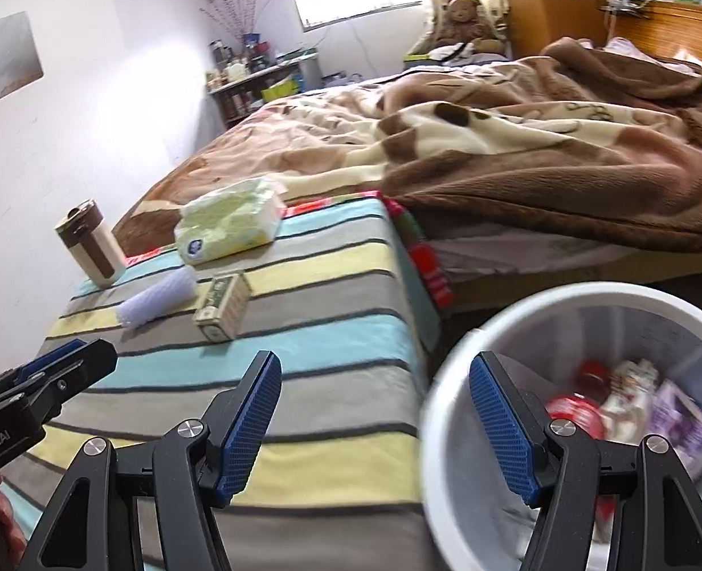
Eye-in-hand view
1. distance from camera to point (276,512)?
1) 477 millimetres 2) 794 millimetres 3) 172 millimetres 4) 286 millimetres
3)
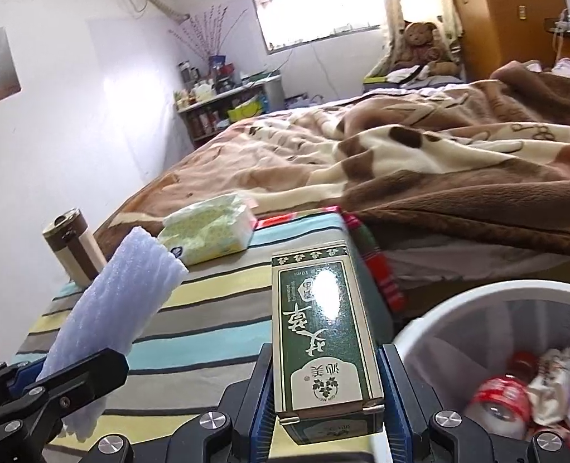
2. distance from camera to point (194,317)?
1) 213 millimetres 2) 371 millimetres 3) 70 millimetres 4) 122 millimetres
2)
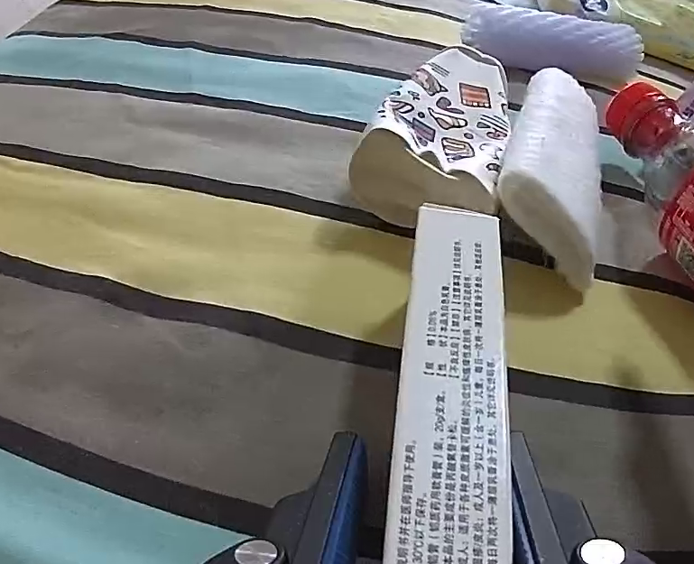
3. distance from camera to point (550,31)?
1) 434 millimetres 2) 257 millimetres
2)
